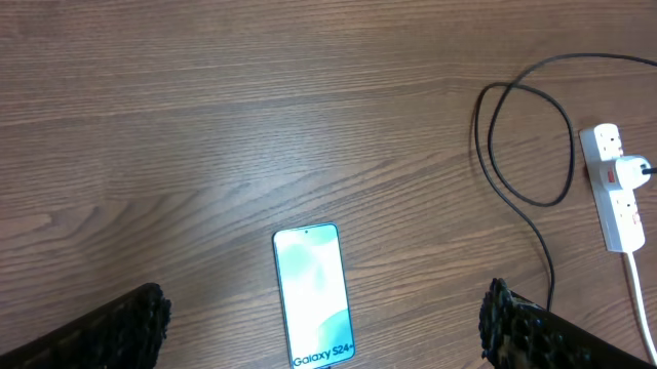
How far to the left or right of where the gripper is pointing is the phone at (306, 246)?

left: 2.6 centimeters

What is the distance between the camera and the phone?

37.9 centimeters

